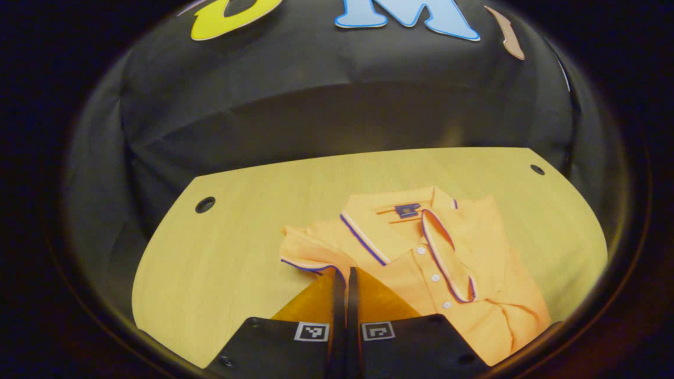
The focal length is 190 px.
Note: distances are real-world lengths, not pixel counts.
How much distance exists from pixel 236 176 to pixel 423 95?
1.680 feet

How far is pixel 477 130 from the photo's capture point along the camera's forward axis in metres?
0.405

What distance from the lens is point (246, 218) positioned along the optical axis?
30.2cm

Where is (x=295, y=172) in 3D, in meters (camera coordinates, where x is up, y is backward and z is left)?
(0.043, -0.407, 0.092)

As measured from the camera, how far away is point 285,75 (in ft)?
1.136

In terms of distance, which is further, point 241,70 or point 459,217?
point 241,70

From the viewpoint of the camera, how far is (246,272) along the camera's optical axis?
21.4cm

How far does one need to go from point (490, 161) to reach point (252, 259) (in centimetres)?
56.8

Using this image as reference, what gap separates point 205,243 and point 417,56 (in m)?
0.630

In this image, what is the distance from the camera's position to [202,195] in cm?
38.1

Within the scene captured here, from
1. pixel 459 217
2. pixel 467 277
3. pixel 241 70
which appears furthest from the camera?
pixel 241 70

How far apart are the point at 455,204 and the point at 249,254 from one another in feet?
1.064

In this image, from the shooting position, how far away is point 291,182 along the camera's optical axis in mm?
376

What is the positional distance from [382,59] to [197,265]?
0.588m

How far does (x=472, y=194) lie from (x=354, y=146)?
0.297m

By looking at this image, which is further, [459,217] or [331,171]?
[331,171]

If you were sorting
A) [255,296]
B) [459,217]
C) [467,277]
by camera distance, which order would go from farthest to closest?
[459,217]
[255,296]
[467,277]

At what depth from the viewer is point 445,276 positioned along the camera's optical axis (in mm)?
165

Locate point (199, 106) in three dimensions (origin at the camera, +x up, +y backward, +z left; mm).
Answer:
(261, -367, 384)

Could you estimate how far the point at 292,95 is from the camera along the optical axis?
373 mm

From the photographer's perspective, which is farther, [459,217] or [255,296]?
[459,217]

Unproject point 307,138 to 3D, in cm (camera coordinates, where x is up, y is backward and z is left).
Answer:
(14.1, -43.5, 7.2)

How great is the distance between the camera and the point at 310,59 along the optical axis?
0.326 metres
